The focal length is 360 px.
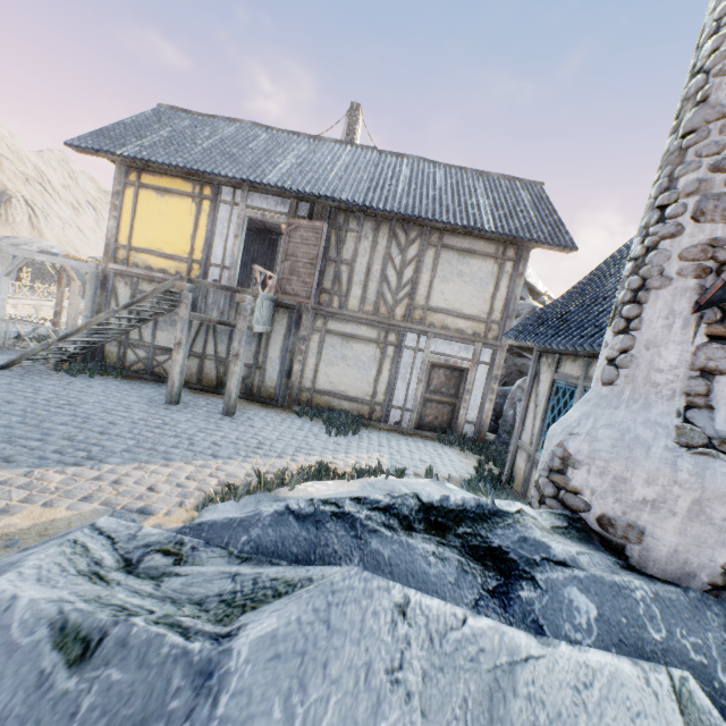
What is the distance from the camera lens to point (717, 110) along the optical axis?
8.75 feet

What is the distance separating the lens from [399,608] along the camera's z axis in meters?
1.46

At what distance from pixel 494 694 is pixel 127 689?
4.02ft

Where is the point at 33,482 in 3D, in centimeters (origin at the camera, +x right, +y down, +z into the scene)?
(-406, 148, 448)

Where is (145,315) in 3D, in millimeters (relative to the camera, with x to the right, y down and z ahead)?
(-6218, -1348, 10391)

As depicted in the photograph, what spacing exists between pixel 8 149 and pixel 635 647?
11720cm

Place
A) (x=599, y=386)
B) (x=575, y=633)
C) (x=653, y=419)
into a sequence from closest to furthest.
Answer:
(x=575, y=633), (x=653, y=419), (x=599, y=386)

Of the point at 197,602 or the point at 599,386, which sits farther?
the point at 599,386

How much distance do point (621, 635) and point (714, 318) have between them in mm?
2153

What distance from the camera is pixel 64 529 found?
12.4 ft

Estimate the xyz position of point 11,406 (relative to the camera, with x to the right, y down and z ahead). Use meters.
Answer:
(-6.45, 0.80, 6.67)

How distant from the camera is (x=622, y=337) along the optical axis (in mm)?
2990

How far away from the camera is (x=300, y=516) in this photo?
7.19 feet

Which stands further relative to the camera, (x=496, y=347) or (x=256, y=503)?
(x=496, y=347)

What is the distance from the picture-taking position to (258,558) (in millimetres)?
2002

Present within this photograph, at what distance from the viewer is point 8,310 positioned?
25.4 m

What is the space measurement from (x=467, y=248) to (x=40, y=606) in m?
10.5

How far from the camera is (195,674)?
117 cm

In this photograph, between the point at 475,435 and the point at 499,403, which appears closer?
the point at 475,435

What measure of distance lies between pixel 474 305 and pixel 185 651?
33.1 ft

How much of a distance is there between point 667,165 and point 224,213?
9.94m

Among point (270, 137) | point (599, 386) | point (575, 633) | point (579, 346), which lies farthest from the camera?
point (270, 137)

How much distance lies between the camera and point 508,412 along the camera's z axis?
11.3 metres
